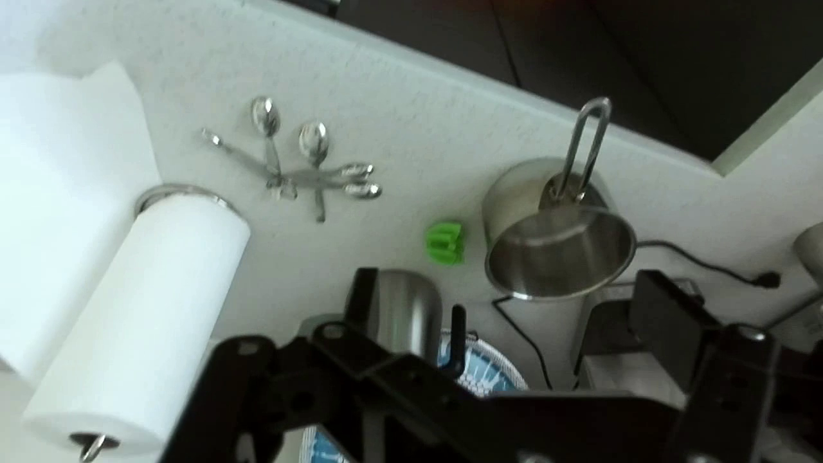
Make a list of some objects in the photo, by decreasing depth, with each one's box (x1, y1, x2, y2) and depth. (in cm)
1. blue patterned plate: [300, 330, 528, 463], 85.8 cm
2. black cable: [637, 240, 781, 289], 74.8 cm
3. stainless steel cup: [370, 269, 442, 365], 67.1 cm
4. metal saucepan: [482, 98, 636, 301], 64.7 cm
5. green plastic object: [426, 222, 464, 266], 61.3 cm
6. metal spoon: [342, 182, 383, 199], 58.6 cm
7. metal spoon: [289, 163, 374, 186], 56.8 cm
8. metal spoon: [201, 128, 272, 184], 56.2 cm
9. metal spoon: [298, 122, 329, 223], 53.0 cm
10. metal spoon: [251, 96, 282, 182], 50.7 cm
11. white paper towel roll: [23, 195, 249, 455], 43.5 cm

